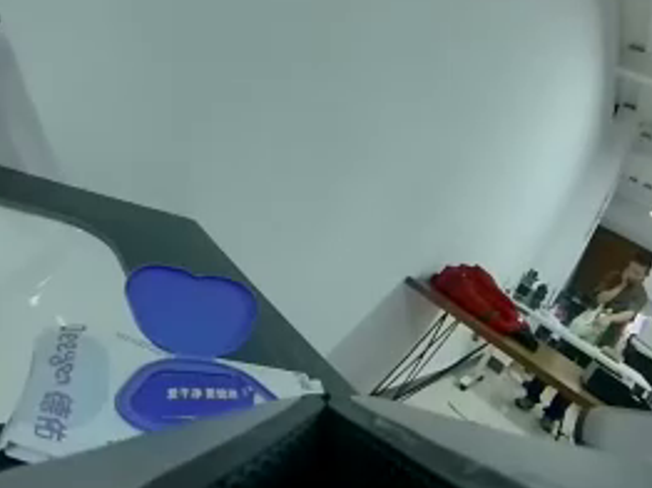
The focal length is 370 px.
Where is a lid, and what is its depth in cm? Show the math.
Position in the image: (187, 312)
Opposite edges: (126, 299), (253, 327)
Apparent span = √((253 - 126)² + (327 - 299)²) = 130 px
Actual span ≈ 10.4 cm
Distance from the camera = focal length · actual span / apparent span = 370 · 10.4 / 130 = 29.6 cm
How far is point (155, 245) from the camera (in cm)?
47.4
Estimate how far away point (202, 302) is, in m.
0.295
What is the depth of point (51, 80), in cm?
41.2
